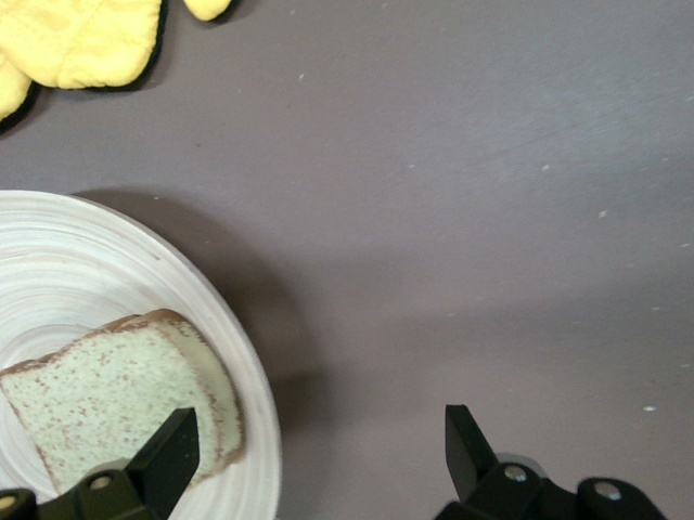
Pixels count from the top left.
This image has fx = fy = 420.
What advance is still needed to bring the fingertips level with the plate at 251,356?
6.4 cm from the fingertips.

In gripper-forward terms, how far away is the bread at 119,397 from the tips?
The bread at 119,397 is 7.5 cm ahead.

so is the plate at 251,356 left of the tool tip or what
Yes

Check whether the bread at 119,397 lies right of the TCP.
No

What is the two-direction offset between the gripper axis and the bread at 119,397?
Move the gripper 12.1 cm to the left and 2.7 cm down.

